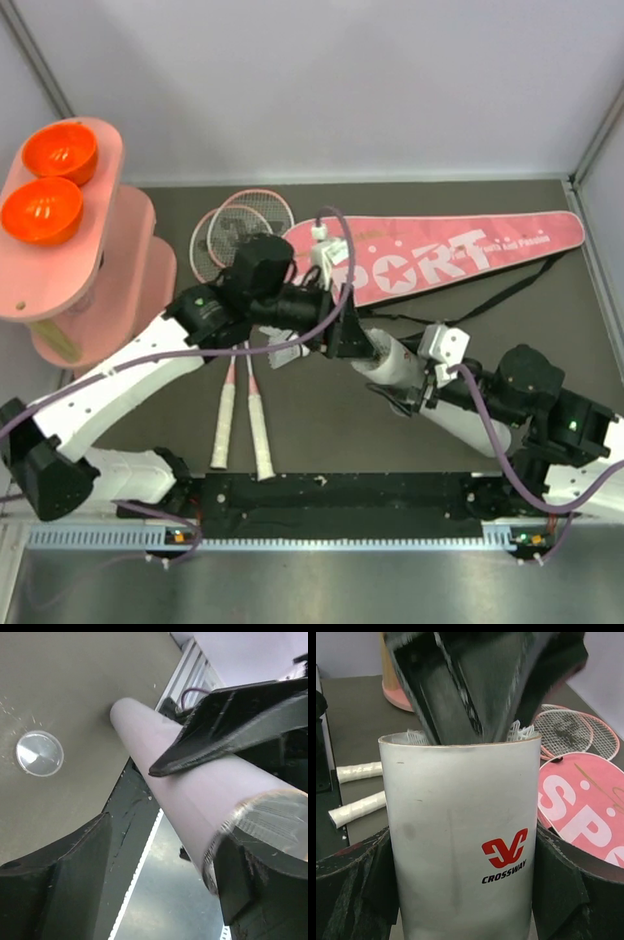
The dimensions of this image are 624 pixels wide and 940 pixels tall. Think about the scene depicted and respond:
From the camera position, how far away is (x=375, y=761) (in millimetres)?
497

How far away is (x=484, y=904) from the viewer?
89 mm

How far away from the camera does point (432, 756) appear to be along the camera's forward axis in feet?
0.236

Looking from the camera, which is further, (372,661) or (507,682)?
(372,661)

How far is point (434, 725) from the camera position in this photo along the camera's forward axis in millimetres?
121

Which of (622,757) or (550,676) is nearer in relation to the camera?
(550,676)

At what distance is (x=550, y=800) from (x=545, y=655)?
0.346 m

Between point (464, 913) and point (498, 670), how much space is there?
0.099m

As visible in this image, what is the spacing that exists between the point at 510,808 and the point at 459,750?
0.087ft

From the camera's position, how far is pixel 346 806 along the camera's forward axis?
40.4 cm

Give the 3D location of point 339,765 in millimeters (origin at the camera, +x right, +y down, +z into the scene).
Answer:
(-247, -38, 477)

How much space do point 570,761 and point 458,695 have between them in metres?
0.467

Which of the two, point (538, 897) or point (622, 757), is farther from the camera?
point (622, 757)

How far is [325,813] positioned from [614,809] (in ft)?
1.738

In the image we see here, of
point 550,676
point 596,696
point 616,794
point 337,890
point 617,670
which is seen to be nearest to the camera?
point 337,890

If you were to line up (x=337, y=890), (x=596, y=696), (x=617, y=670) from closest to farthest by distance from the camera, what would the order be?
1. (x=337, y=890)
2. (x=617, y=670)
3. (x=596, y=696)

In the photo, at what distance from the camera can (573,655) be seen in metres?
0.162

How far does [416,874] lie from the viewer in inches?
3.49

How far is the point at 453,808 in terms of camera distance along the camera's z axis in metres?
0.077

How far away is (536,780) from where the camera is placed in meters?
0.094

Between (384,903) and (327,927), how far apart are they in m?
0.035

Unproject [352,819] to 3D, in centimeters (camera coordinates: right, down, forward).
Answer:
(-19.0, 5.5, 40.8)

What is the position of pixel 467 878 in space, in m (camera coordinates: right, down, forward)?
(-0.001, 0.031, 0.084)
